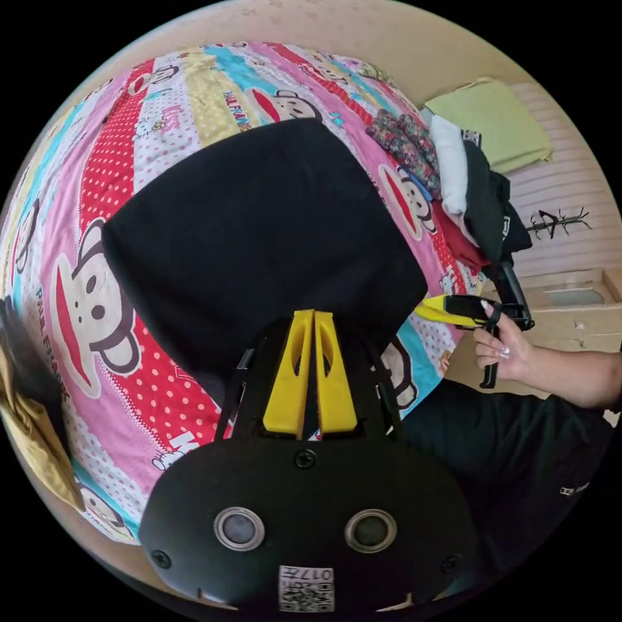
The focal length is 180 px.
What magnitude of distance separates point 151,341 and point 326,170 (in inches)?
14.91

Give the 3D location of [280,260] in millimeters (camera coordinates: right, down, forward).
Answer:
(-45, -79, 239)

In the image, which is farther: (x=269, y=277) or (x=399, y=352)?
(x=399, y=352)

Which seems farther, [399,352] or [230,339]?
[399,352]

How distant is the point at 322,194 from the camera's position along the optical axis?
9.96 inches

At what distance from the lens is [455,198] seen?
363mm

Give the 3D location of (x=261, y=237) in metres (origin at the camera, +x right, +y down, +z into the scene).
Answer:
(-0.072, -0.110, 0.229)

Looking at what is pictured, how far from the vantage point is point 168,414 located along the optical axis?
0.636 feet

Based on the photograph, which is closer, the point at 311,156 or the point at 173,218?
the point at 173,218

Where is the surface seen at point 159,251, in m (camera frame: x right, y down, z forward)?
(-0.201, -0.086, 0.177)

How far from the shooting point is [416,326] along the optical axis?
0.397 metres

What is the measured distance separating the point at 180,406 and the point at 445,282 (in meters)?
0.713

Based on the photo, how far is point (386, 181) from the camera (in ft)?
1.385

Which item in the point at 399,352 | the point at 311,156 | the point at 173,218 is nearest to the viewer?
the point at 173,218

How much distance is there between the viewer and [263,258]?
0.230 meters

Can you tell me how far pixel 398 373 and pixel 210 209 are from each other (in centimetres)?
44.3

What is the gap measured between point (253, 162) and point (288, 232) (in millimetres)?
137

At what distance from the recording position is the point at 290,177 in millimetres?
238

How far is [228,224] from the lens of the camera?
0.697ft

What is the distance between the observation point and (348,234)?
263 mm

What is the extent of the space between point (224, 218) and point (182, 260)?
80 mm

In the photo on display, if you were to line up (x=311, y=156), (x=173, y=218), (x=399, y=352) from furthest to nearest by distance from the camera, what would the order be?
(x=399, y=352) → (x=311, y=156) → (x=173, y=218)

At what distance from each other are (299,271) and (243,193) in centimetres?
14.6
